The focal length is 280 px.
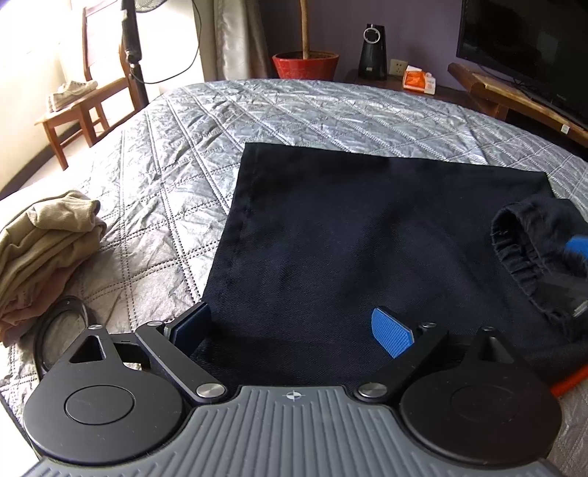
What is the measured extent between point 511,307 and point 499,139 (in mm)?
352

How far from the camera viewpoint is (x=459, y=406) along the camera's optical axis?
47mm

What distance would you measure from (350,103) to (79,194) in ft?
1.300

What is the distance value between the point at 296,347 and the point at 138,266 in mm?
141

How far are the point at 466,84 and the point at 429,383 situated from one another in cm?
110.2

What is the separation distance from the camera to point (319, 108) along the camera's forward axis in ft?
1.244

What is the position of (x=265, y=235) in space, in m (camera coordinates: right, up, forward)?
(-0.020, 0.008, 0.201)

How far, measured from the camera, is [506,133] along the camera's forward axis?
36.0cm

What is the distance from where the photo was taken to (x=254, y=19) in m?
0.808

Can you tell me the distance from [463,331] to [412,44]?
4.306 ft

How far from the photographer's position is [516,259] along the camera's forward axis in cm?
17.2

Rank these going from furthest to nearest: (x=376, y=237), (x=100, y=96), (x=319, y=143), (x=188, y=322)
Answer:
(x=100, y=96) → (x=319, y=143) → (x=376, y=237) → (x=188, y=322)

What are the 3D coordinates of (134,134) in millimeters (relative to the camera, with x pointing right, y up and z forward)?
(-266, 188, 377)

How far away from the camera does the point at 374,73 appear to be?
921 millimetres

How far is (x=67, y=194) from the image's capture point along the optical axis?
0.611 ft

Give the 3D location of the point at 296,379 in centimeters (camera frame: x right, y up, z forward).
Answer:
(0.2, -7.0, 13.1)

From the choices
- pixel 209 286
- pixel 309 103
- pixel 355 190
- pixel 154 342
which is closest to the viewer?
pixel 154 342

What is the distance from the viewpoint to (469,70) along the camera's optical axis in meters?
0.772

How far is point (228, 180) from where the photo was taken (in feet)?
0.860

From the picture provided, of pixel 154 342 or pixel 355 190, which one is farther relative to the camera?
pixel 355 190

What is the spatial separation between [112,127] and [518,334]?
4.577ft

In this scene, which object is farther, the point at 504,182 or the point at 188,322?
the point at 504,182

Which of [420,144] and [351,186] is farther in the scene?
[420,144]
